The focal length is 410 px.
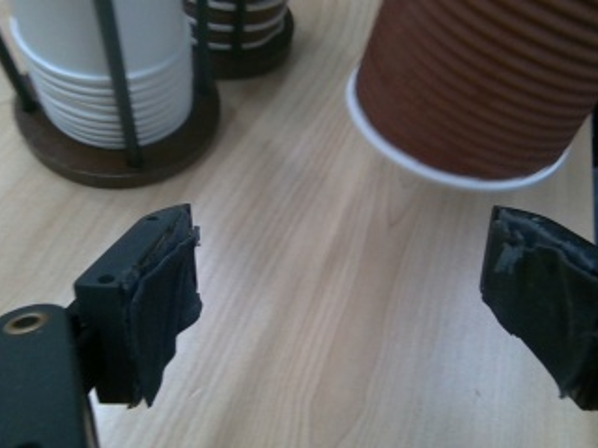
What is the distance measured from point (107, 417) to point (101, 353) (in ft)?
0.373

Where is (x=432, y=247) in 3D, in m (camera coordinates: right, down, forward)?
(0.076, 0.013, 0.230)

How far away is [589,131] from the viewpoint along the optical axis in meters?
0.315

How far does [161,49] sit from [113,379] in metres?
0.151

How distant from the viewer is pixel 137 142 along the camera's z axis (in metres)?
0.191

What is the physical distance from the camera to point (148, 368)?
0.073 metres

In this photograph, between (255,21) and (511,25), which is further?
(255,21)

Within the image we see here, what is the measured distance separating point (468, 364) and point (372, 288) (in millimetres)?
59

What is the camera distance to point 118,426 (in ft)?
0.516

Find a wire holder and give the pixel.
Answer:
(113,155)

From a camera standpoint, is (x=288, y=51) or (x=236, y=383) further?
(x=288, y=51)

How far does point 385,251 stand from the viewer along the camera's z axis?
0.223 metres

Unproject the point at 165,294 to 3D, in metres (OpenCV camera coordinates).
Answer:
(-0.026, 0.014, 0.078)

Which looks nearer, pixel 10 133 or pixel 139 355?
pixel 139 355

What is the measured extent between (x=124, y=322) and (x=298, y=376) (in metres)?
0.128

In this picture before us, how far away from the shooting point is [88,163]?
20.1cm

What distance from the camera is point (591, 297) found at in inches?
2.63

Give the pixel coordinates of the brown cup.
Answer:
(481,84)

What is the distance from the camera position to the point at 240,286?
0.196 m
